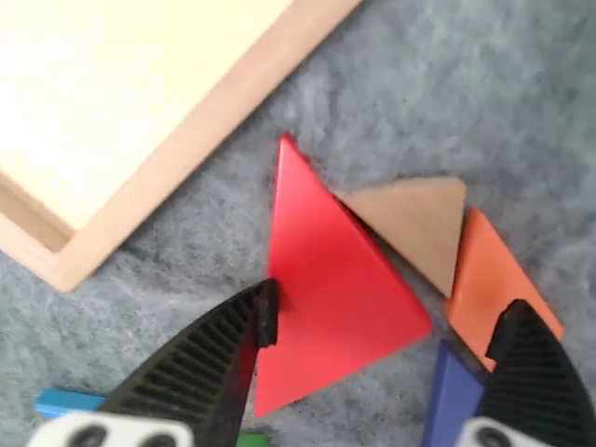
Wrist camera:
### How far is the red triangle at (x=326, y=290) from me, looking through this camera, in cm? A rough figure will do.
The depth is 12 cm.

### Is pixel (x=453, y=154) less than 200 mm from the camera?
Yes

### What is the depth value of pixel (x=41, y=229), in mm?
Roughly 115 mm.

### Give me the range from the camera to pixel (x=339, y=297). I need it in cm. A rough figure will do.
Roughly 12 cm.

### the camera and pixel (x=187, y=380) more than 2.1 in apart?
Yes

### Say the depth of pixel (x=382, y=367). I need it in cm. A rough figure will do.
About 14 cm.

